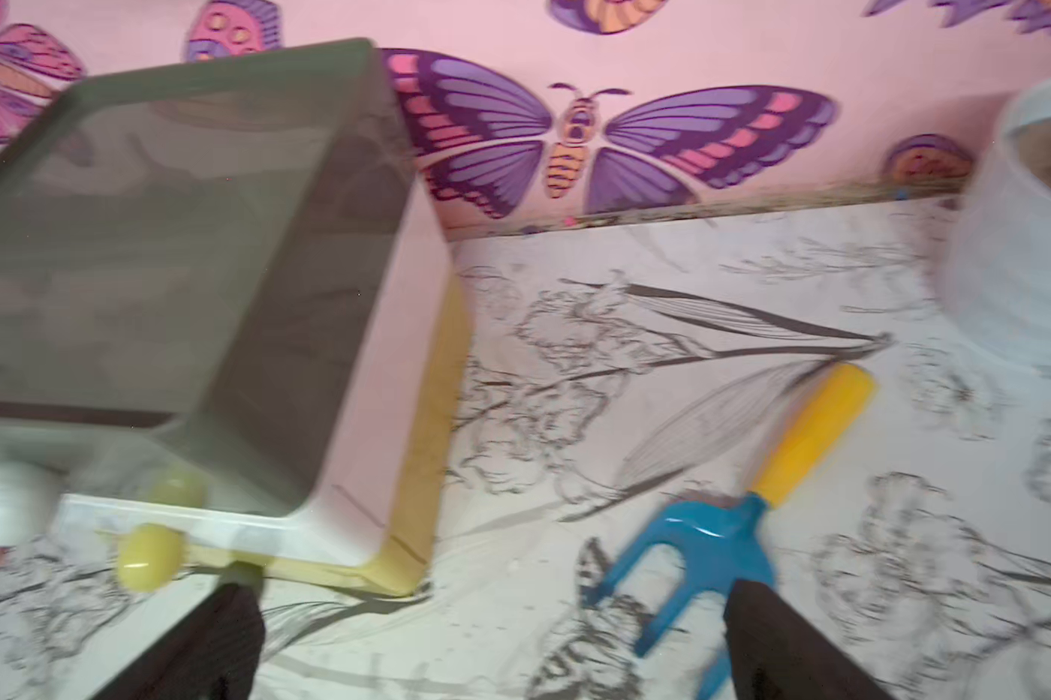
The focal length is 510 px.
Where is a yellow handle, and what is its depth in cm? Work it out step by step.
Pixel: (835, 404)
Edges: (763, 498), (861, 368)
Apparent size = √((861 − 763)² + (498 − 368)²) = 163 px
Actual size ≈ 9.8 cm
Distance from the camera = focal length × actual size ÷ apparent size = 510 × 9.8 ÷ 163 = 30.7 cm
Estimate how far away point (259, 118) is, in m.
0.230
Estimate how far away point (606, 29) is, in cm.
36.1
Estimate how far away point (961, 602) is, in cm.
25.5
